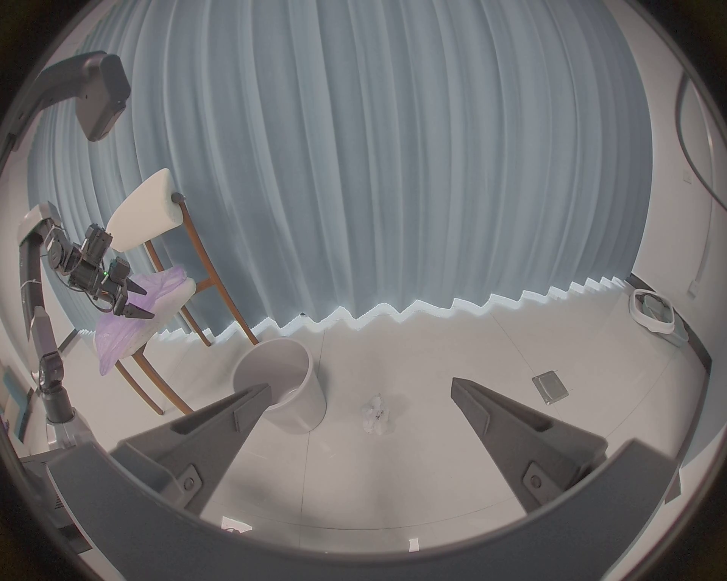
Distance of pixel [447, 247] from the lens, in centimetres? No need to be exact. 78 cm
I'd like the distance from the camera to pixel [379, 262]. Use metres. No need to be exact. 0.85 m
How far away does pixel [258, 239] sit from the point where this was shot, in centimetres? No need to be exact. 77 cm
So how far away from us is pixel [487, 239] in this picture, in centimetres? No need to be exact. 75 cm
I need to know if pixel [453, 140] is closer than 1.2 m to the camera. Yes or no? yes
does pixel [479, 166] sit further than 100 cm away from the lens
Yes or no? no
